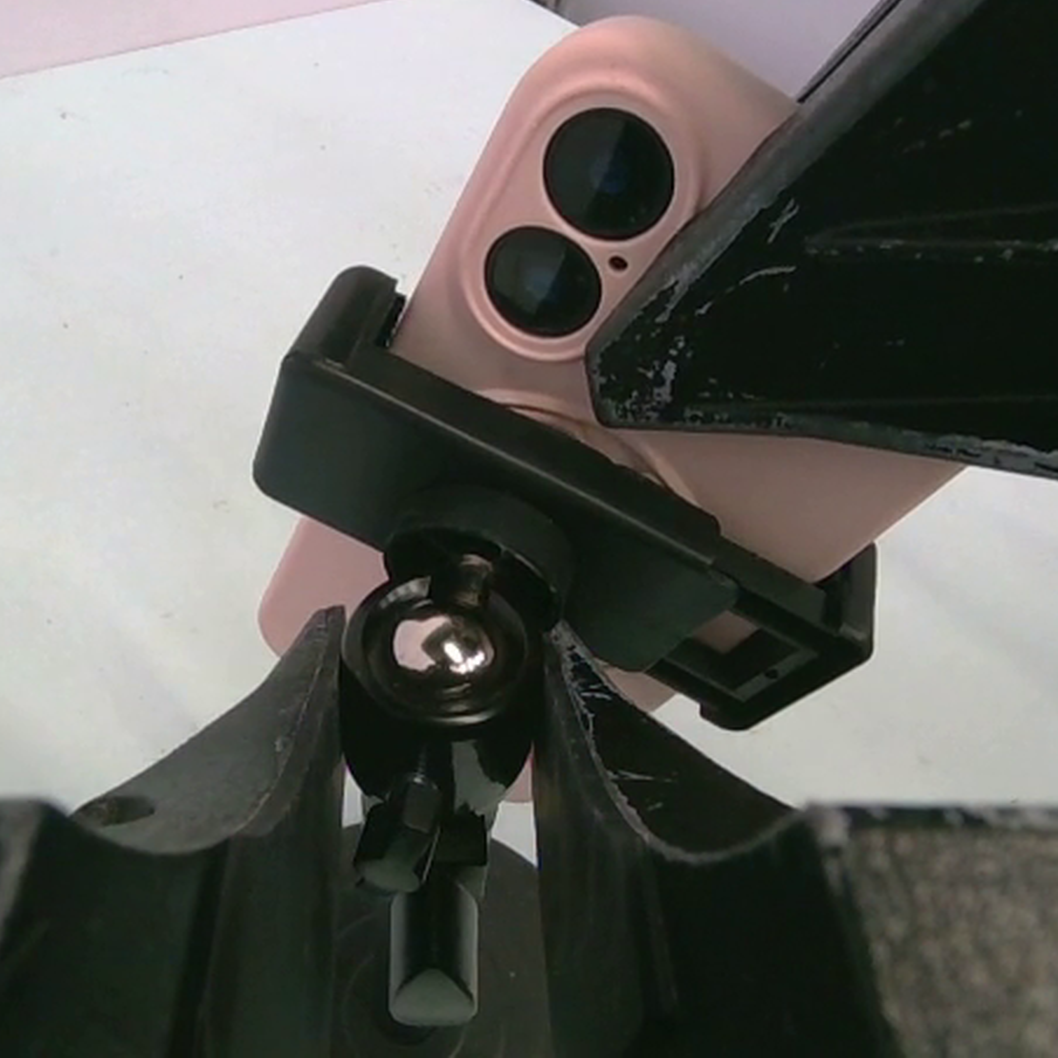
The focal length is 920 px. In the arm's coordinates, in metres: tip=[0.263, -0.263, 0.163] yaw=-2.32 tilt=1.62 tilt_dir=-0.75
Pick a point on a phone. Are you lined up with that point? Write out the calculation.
Phone: pixel (628, 127)
Spot straight below the gripper: (446, 612)
Gap right in the image ~ 0.014 m
Gap up in the image ~ 0.022 m
Image right, in the arm's axes = (cos(yaw), sin(yaw)) = (cos(-2.32), sin(-2.32)) = (-0.681, -0.732)
Image up, in the arm's axes = (-sin(yaw), cos(yaw)) = (0.732, -0.681)
Move = gap right * image right + gap up * image up = 0.014 * (-0.681, -0.732) + 0.022 * (0.732, -0.681) = (0.007, -0.025) m
Goal = tip + move = (0.263, -0.263) + (0.007, -0.025) = (0.270, -0.288) m
Length of the move = sqrt(0.007**2 + (-0.025)**2) = 0.026 m
Lined up (within 0.02 m)? 0.026 >= 0.02, so no
